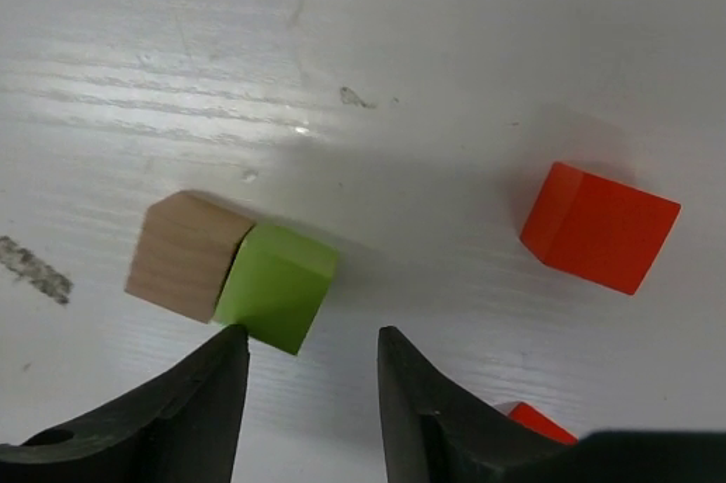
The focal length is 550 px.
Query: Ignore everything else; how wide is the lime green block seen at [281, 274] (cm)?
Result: About 2.5 cm.
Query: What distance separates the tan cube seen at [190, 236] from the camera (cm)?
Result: About 14.0 cm.
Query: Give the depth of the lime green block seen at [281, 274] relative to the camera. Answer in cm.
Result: About 14.2 cm.
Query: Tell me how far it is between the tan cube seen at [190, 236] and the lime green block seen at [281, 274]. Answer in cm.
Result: About 2.5 cm.
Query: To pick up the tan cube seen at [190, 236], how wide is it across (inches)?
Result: About 0.9 in.
